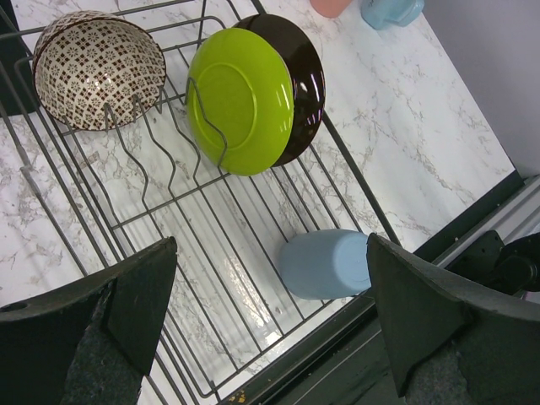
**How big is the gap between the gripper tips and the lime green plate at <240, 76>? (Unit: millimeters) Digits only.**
220

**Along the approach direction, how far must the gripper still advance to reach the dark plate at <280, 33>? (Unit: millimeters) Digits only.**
247

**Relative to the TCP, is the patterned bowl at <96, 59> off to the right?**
no

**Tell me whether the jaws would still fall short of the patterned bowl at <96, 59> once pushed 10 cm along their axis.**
yes

